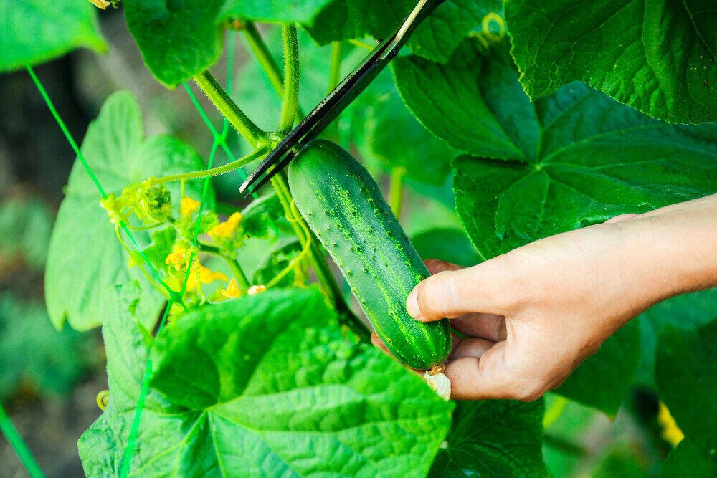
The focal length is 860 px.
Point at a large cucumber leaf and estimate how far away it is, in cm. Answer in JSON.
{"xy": [90, 223], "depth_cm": 56.1}
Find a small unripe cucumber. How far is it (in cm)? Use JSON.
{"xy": [366, 249], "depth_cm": 40.7}
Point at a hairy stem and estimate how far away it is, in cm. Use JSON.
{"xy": [212, 170], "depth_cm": 41.0}
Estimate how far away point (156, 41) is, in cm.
36.6
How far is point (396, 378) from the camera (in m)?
0.353
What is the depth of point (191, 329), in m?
0.361
